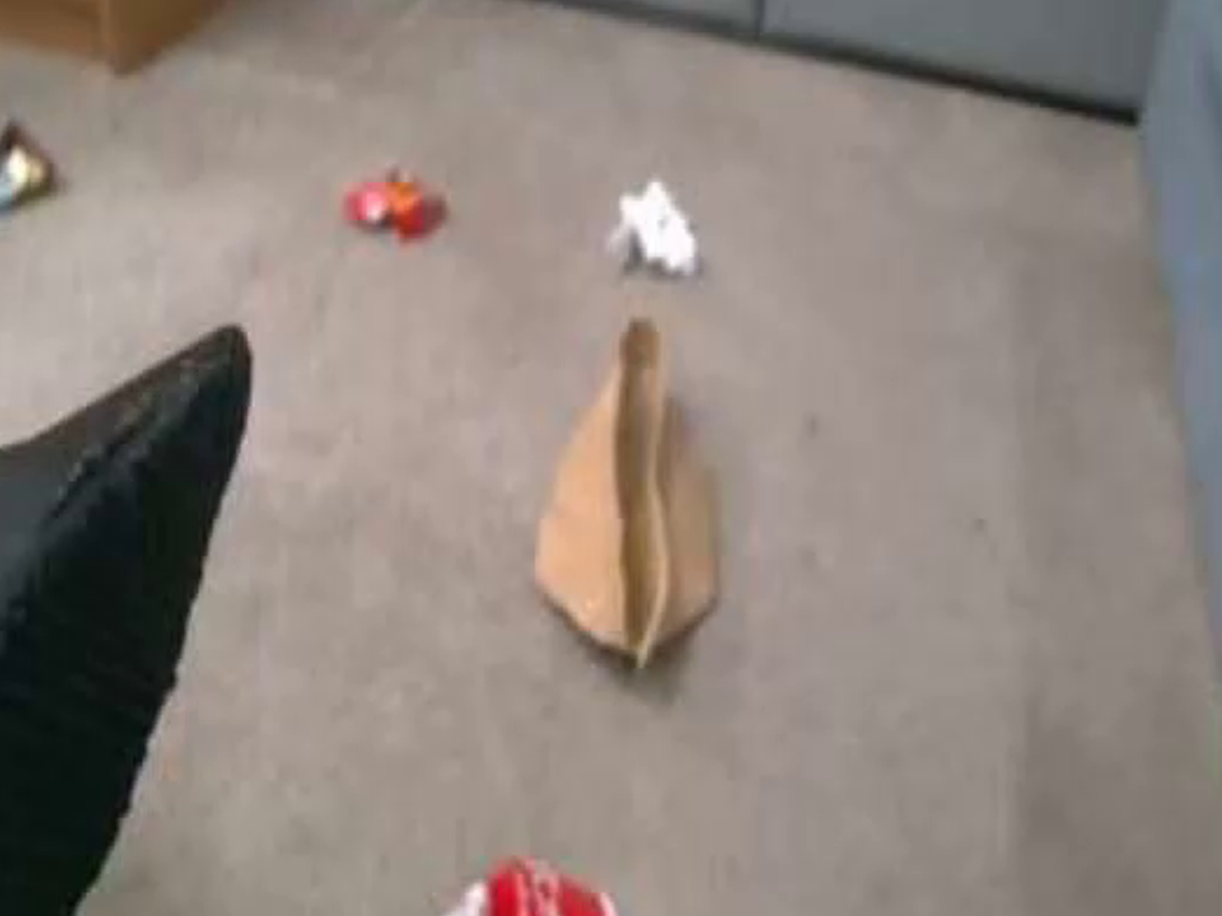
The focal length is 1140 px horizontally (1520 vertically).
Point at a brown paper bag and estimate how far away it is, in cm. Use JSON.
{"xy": [627, 533], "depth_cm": 63.4}
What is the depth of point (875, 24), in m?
1.184
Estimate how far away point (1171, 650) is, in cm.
63.0
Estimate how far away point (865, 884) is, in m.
0.509
